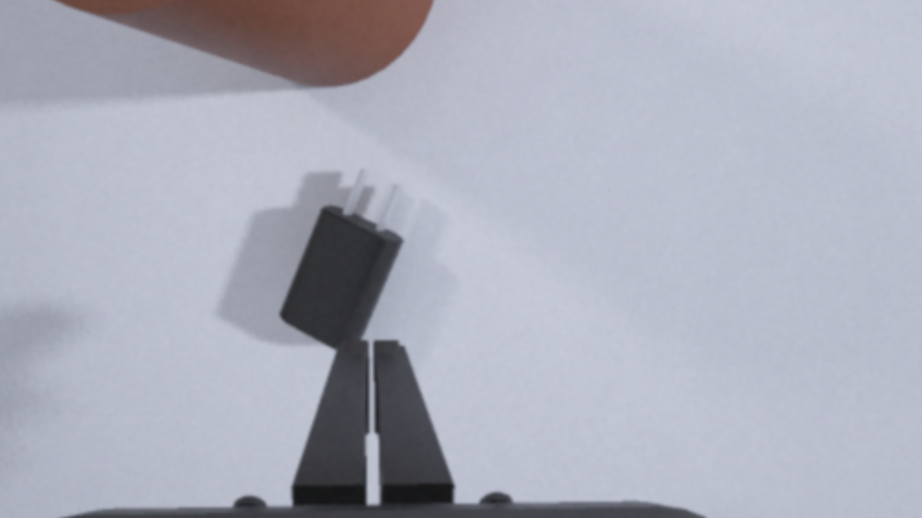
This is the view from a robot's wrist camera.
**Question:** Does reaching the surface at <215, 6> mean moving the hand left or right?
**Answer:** Left.

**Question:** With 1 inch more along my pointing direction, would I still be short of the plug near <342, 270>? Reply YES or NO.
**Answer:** YES.

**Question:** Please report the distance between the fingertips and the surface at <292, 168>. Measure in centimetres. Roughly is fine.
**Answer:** 10 centimetres.

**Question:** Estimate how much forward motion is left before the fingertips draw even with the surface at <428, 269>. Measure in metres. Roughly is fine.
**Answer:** 0.06 metres.

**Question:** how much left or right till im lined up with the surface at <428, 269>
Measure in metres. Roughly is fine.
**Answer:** Right 0.02 metres.

